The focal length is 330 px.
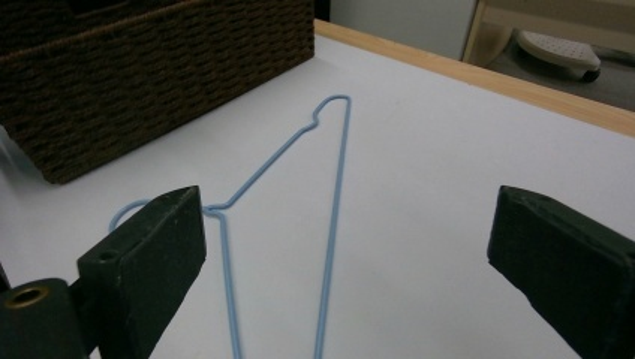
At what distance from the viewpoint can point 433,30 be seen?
4.620ft

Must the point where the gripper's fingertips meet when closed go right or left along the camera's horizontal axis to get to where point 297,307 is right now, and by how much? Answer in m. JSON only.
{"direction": "left", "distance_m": 0.023}

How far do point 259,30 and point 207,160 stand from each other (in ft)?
0.592

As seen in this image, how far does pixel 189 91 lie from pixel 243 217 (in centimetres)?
17.5

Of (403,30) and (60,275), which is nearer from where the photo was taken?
(60,275)

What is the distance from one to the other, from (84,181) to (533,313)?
0.404 meters

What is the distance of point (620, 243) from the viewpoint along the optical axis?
0.212 ft

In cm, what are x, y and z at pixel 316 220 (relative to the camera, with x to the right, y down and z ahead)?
(0.0, 3.5, 27.8)

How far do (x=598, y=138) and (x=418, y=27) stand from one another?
128.4 cm

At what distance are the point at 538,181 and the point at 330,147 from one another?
199 millimetres

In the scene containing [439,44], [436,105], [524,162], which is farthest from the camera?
[439,44]

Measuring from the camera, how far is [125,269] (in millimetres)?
60

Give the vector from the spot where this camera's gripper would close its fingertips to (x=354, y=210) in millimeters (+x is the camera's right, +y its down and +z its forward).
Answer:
(24, 21, 172)

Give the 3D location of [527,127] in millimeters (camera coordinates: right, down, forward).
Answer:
(230, -56, 353)

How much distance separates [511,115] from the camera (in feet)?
1.209

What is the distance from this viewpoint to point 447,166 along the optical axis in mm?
316

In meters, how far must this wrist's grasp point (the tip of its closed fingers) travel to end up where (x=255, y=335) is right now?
0.149

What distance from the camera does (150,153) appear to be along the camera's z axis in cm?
35.2

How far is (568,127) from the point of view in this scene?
0.350 metres

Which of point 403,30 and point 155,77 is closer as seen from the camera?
point 155,77

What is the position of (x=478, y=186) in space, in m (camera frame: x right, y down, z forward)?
(0.148, 0.007, 0.296)

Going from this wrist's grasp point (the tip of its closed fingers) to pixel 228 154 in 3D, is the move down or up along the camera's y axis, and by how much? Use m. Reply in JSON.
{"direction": "up", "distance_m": 0.032}

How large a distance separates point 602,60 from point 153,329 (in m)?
2.211

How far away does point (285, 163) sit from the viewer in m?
0.331

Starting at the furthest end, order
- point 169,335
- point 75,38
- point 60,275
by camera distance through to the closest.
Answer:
point 75,38 > point 60,275 > point 169,335

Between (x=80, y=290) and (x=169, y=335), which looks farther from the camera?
(x=169, y=335)

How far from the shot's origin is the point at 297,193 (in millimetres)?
302
